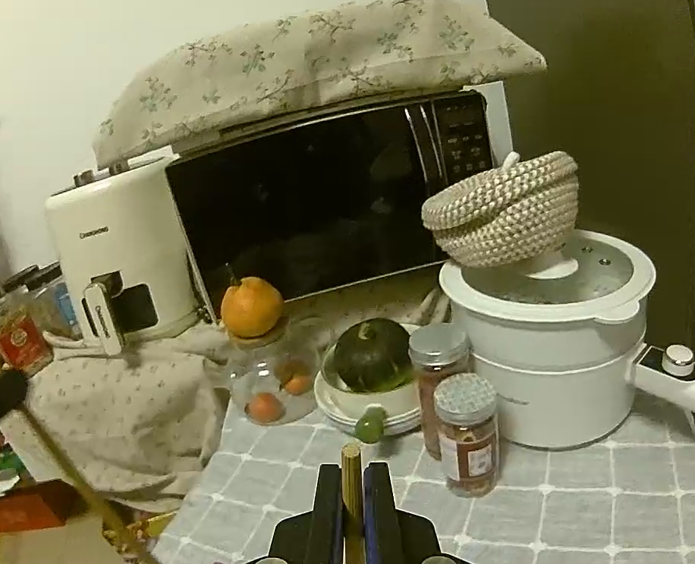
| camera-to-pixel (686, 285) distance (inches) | 19.4 |
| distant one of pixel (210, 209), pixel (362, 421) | pixel (210, 209) |
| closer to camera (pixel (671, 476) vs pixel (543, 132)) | pixel (671, 476) |
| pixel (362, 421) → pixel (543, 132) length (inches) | 25.5 |
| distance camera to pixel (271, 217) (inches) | 24.4 |
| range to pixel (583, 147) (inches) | 26.8 |
